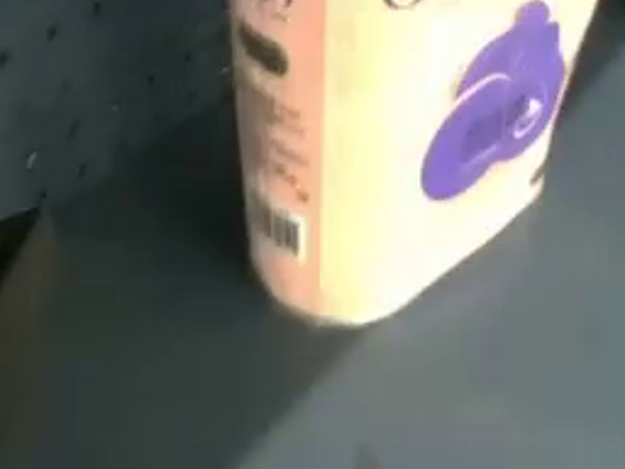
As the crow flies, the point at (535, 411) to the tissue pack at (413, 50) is 15cm.
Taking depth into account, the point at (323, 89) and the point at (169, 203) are 16cm apart.
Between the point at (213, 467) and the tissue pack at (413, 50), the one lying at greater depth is the point at (213, 467).
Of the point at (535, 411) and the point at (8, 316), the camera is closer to the point at (8, 316).
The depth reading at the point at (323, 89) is 25cm.
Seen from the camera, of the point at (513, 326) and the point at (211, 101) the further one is the point at (211, 101).
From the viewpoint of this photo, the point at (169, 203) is 39cm away.
